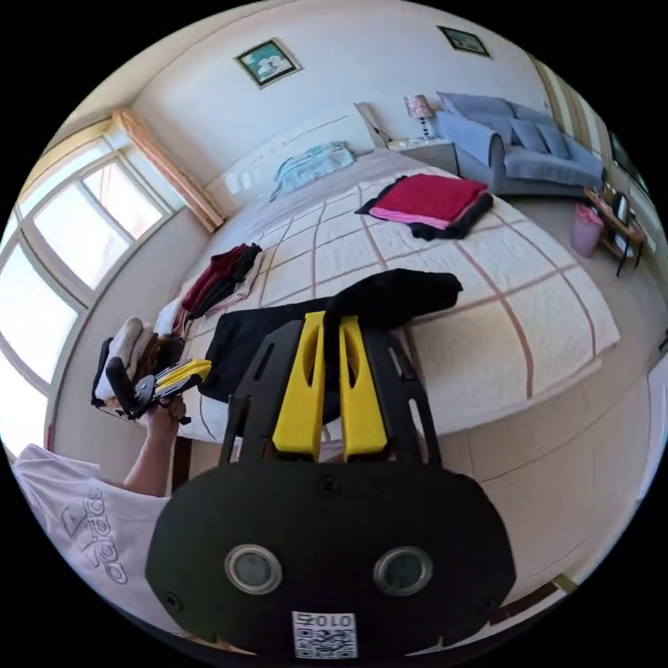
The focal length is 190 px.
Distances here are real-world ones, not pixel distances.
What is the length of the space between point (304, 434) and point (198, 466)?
4.879 feet

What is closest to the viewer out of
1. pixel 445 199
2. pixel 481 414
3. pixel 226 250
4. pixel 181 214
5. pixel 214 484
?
pixel 214 484

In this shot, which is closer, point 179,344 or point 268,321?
point 268,321

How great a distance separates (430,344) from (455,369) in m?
0.051

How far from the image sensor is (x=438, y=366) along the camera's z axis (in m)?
0.245

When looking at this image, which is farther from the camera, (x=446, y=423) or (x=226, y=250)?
(x=226, y=250)

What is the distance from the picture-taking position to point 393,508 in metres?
0.039

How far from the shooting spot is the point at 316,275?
45.6 centimetres

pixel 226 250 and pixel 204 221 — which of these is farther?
pixel 204 221

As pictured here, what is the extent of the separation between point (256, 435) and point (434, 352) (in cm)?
25.9

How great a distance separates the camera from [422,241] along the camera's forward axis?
1.229ft

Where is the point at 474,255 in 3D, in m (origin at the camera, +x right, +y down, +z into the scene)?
(0.269, -0.161, 0.292)

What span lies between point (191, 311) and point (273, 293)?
34.7cm

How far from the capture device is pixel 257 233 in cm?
89.9

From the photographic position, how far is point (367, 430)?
0.208 feet

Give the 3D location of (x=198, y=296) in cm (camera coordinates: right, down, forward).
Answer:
(-43.5, -14.1, 52.5)

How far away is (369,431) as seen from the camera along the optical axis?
0.207ft

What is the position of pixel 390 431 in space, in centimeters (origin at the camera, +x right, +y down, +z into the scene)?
(2.0, 3.2, 6.2)

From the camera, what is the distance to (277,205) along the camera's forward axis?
1.090m

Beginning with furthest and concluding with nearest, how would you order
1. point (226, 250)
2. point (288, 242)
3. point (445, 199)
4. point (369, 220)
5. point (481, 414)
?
point (226, 250), point (288, 242), point (369, 220), point (445, 199), point (481, 414)

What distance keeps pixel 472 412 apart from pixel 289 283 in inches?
18.94

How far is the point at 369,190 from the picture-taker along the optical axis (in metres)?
0.633

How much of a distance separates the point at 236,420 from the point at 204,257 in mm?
1638
